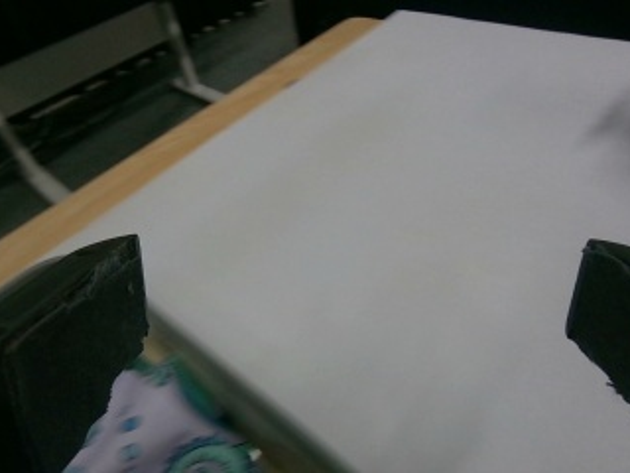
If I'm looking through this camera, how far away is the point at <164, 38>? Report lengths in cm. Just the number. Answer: 175.4
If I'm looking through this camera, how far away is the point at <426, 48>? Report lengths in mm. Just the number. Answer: 602
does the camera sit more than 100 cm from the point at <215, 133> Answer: no
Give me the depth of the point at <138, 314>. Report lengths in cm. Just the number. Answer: 8.8
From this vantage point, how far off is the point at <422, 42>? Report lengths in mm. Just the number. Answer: 616
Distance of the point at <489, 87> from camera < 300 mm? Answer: no
